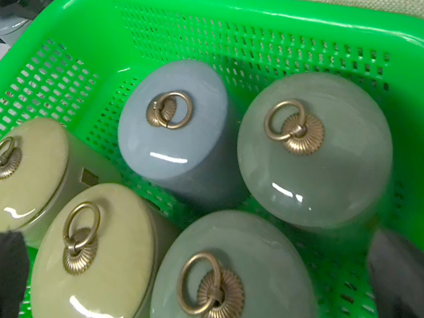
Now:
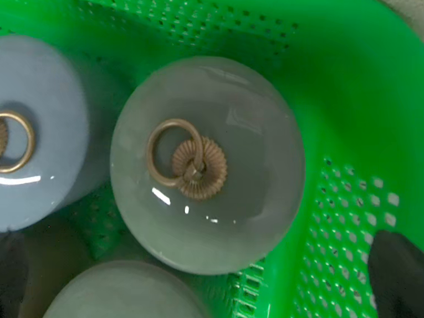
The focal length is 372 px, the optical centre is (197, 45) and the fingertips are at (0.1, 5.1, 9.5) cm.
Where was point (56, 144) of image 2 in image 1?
[204, 117]
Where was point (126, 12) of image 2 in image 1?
[260, 66]
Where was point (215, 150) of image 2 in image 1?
[315, 120]
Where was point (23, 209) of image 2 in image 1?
[178, 155]
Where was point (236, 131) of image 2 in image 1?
[333, 112]
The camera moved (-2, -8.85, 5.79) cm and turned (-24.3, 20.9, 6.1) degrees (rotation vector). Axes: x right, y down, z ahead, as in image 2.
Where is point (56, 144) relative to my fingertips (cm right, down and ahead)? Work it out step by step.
Match in image 1: (204, 117)
Lens distortion: small
With the camera's turn undone = (204, 117) rotated by (24.3, -20.9, -6.1) degrees = (60, -39)
Disparity in y = -39 - 144 = -183 px
Pixels from centre = -39 - 45 = -84 px
Depth = (focal length * move down - pixels from centre * move ahead) / disparity = (372 * (-8.85) - (-84) * 5.79) / (-183) = (-3292.2 - (-486.36)) / (-183) = -2805.84 / (-183) = 15.3 cm
Right of the camera: about -5.8 cm
Down from the camera: about 3.8 cm
From the fingertips = (right, down, depth) - fingertips = (-5.8, 3.8, 15.3) - (0.1, 5.1, 9.5) = (-5.9, -1.3, 5.8) cm
If I closed now, would that point be between the fingertips? no
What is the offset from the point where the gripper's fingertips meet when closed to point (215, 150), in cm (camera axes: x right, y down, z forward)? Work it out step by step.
Match in image 1: (315, 120)
Lens distortion: small
With the camera's turn undone = (315, 120) rotated by (24.3, -20.9, -6.1) degrees = (173, -47)
Disparity in y = -47 - 150 = -197 px
Pixels from centre = -47 - 45 = -92 px
Depth = (focal length * move down - pixels from centre * move ahead) / disparity = (372 * (-8.85) - (-92) * 5.79) / (-197) = (-3292.2 - (-532.68)) / (-197) = -2759.52 / (-197) = 14.0 cm
Right of the camera: about 0.7 cm
Down from the camera: about 3.7 cm
From the fingertips = (right, down, depth) - fingertips = (0.7, 3.7, 14.0) - (0.1, 5.1, 9.5) = (0.6, -1.4, 4.5) cm
If I closed now, would that point be between the fingertips? no
